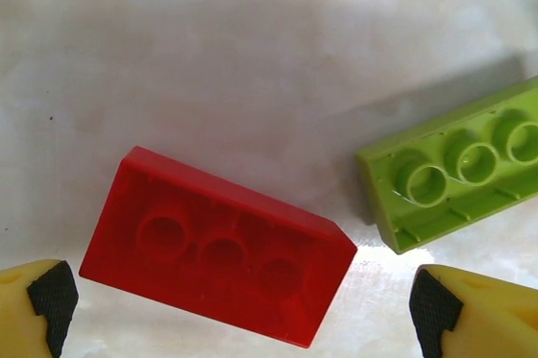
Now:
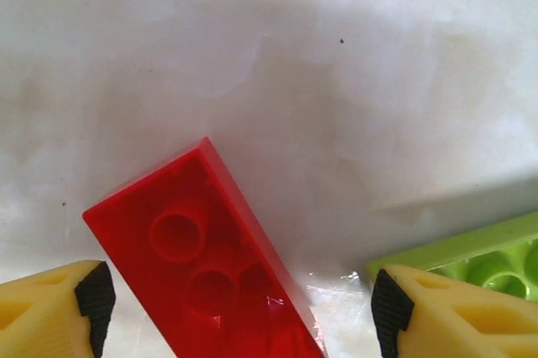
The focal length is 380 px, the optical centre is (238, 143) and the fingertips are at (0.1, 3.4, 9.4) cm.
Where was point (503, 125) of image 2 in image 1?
[465, 16]
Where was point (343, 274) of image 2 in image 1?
[332, 167]
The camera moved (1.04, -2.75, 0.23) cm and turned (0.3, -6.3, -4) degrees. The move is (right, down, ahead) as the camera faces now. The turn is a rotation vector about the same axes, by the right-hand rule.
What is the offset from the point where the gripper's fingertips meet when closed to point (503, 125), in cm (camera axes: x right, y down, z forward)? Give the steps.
Same point in image 1: (465, 16)
Lens distortion: small
Without the rotation = (465, 16) rotated by (-0.3, 6.3, 4) degrees = (535, 27)
Disparity in y = 27 − 125 = -98 px
Pixels from centre = 27 − 143 = -116 px
Depth = (focal length × move down − pixels from centre × move ahead) ÷ disparity = (380 × (-2.75) − (-116) × 0.23) ÷ (-98) = (-1045 − (-26.68)) ÷ (-98) = -1018.32 ÷ (-98) = 10.4 cm
Right of the camera = (x − centre x) × depth ÷ focal length = (503 − 238) × 10.4 ÷ 380 = 7.3 cm
Down from the camera = (y − centre y) × depth ÷ focal length = (125 − 143) × 10.4 ÷ 380 = -0.5 cm
From the fingertips = (right, down, depth) − fingertips = (7.3, -0.5, 10.4) − (0.1, 3.4, 9.4) = (7.2, -3.9, 1.0) cm
Would closing now pinch that exact spot? no
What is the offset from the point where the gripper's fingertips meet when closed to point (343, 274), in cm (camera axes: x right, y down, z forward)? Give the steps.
Same point in image 1: (332, 167)
Lens distortion: small
Without the rotation = (332, 167) rotated by (-0.3, 6.3, 4) degrees = (376, 178)
Disparity in y = 178 − 274 = -96 px
Pixels from centre = 178 − 143 = 35 px
Depth = (focal length × move down − pixels from centre × move ahead) ÷ disparity = (380 × (-2.75) − 35 × 0.23) ÷ (-96) = (-1045 − 8.05) ÷ (-96) = -1053.05 ÷ (-96) = 11.0 cm
Right of the camera = (x − centre x) × depth ÷ focal length = (343 − 238) × 11.0 ÷ 380 = 3.0 cm
Down from the camera = (y − centre y) × depth ÷ focal length = (274 − 143) × 11.0 ÷ 380 = 3.8 cm
From the fingertips = (right, down, depth) − fingertips = (3.0, 3.8, 11.0) − (0.1, 3.4, 9.4) = (2.9, 0.4, 1.6) cm
Would closing now pinch that exact spot? maybe
